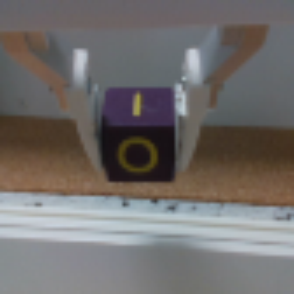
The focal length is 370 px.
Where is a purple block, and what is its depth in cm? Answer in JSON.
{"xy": [138, 134], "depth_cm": 18.4}
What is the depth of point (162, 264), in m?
0.226
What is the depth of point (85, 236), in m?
0.233
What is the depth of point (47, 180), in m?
0.296
